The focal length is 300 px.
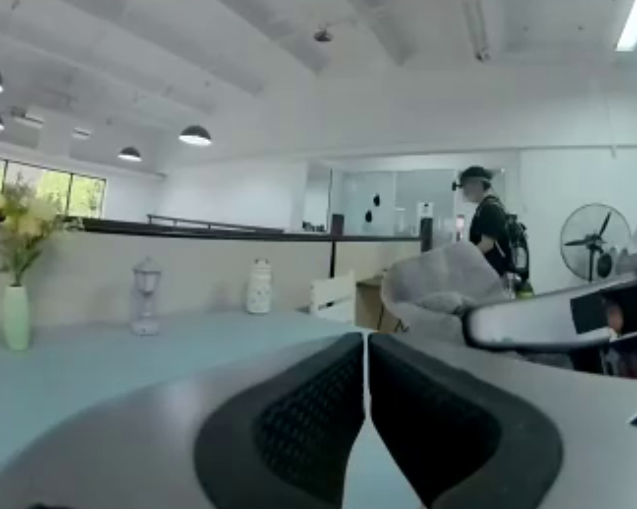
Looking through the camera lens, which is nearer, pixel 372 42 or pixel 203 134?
pixel 372 42

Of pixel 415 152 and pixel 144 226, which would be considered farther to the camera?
pixel 415 152

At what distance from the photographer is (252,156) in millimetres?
5146

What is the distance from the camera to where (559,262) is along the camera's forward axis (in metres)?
2.70

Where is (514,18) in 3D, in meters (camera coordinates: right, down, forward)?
(2.137, -2.542, 2.174)

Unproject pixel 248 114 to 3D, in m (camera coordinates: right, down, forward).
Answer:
(-1.379, -2.575, 5.175)

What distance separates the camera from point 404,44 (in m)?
3.26

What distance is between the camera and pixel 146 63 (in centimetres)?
387.9

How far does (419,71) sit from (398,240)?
274.5 centimetres

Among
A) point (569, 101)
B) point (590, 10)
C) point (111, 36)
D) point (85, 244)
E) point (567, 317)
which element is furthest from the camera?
point (111, 36)

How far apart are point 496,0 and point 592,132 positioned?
6.146 ft

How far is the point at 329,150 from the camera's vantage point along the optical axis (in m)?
4.32

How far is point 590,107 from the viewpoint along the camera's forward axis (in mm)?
2296

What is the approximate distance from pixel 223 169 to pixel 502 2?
17.261 ft

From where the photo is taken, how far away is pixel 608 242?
2.16 m

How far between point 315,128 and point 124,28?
315.6cm

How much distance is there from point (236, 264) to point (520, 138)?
3.45 m

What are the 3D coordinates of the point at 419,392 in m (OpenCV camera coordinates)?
(0.028, 0.041, 0.083)

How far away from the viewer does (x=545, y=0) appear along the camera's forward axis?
5.768 ft

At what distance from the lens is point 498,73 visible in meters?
2.88

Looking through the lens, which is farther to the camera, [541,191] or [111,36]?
[111,36]

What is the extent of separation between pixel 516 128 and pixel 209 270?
11.825 ft

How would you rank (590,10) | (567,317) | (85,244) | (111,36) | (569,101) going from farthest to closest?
(111,36) > (569,101) > (590,10) > (85,244) > (567,317)
